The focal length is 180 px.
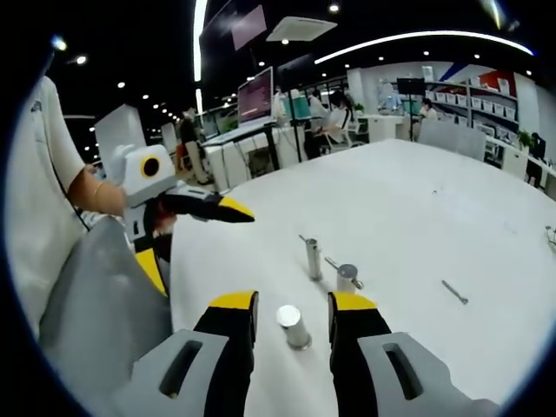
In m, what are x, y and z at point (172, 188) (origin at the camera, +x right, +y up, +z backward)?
(-0.161, 0.032, -0.222)

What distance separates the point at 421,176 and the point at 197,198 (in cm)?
56.3

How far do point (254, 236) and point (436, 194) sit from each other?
43.4cm

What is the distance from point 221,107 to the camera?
14.861 feet

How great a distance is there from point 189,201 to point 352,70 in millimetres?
6687

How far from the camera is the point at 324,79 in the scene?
15.641 ft

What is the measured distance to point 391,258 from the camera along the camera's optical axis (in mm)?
227

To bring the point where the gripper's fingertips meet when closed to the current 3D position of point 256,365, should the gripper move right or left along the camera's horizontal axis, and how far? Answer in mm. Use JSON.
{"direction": "left", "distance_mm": 35}

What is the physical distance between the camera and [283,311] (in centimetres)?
12.8

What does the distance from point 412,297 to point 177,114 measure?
625.0 cm

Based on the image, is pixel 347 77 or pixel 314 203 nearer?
pixel 314 203

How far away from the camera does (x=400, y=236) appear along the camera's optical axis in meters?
0.259

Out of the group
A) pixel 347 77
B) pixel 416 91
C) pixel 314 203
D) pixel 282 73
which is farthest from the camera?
pixel 347 77

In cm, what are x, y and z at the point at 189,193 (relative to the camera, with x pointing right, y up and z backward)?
(-13.0, 2.5, -22.1)

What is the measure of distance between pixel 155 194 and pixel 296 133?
1942 millimetres

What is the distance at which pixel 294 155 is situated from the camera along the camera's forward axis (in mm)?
2157

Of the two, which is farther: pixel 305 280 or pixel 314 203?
pixel 314 203

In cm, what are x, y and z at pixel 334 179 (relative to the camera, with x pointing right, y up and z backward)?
(13.6, 9.3, -50.8)

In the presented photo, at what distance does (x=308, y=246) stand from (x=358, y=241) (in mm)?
116

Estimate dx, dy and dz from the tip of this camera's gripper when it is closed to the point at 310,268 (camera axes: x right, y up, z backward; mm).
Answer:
(25, -8, -93)

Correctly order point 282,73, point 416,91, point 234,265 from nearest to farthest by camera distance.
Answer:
point 234,265 < point 282,73 < point 416,91

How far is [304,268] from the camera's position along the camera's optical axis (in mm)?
248

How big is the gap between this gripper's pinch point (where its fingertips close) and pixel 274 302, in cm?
9.7

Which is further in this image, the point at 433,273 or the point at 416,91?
the point at 416,91

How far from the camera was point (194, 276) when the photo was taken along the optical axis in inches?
10.39

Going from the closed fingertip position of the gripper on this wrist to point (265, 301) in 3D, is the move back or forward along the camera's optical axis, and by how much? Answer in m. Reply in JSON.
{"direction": "forward", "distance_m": 0.085}

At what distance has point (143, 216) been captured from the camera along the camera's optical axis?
0.166m
